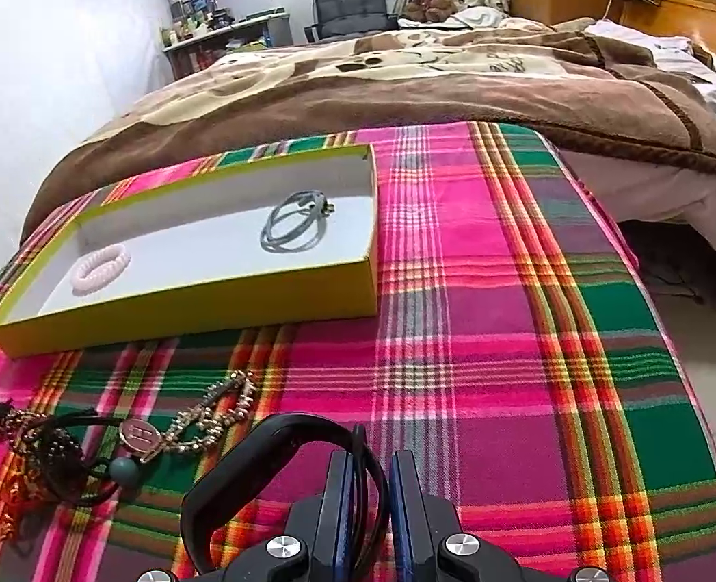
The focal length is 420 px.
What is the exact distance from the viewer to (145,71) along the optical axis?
207.0cm

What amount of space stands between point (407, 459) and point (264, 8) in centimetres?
313.4

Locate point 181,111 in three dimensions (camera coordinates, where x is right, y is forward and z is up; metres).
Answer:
(-0.408, 0.866, 0.435)

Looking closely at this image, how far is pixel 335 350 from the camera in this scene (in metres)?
0.189

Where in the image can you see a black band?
(234,481)

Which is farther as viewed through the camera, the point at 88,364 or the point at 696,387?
the point at 696,387

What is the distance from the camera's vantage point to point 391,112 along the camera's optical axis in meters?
0.693

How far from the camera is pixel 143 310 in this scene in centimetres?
20.0

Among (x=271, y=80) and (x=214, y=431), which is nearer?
(x=214, y=431)

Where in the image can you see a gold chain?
(217, 420)

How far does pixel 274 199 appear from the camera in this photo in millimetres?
316

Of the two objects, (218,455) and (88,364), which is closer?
(218,455)

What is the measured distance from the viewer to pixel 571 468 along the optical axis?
127 mm

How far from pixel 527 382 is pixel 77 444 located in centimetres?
20.2

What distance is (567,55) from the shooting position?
981 mm

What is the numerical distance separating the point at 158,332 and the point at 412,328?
13.6 centimetres

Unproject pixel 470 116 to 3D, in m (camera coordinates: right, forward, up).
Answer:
(0.186, 0.654, 0.300)

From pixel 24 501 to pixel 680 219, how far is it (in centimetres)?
98.4

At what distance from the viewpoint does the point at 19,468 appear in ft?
0.447

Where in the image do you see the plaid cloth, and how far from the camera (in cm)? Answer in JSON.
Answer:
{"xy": [507, 344], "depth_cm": 17.5}
